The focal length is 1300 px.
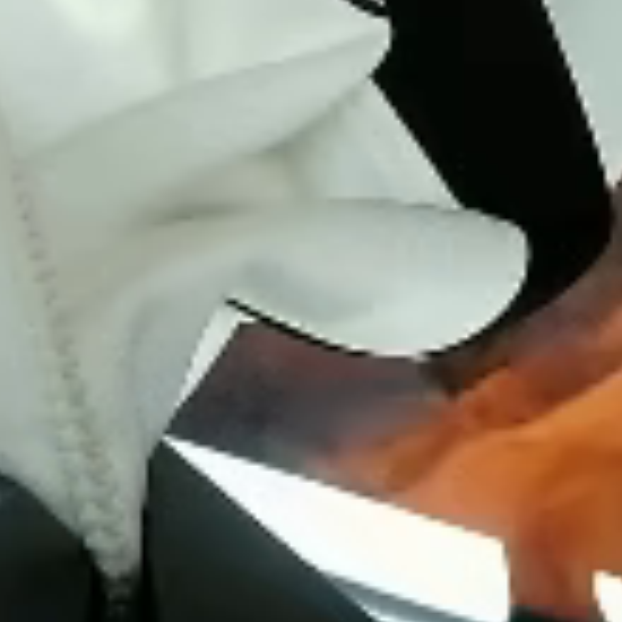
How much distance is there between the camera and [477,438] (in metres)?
0.324

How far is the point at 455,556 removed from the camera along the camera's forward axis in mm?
337

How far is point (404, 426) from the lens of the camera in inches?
12.81

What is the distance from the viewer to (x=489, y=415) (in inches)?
12.66

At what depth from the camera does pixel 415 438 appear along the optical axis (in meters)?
0.326

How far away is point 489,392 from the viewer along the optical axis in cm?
31.9

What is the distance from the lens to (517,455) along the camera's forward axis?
0.325 meters

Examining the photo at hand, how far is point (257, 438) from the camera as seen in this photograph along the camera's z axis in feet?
1.088

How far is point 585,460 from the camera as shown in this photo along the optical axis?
32.3cm
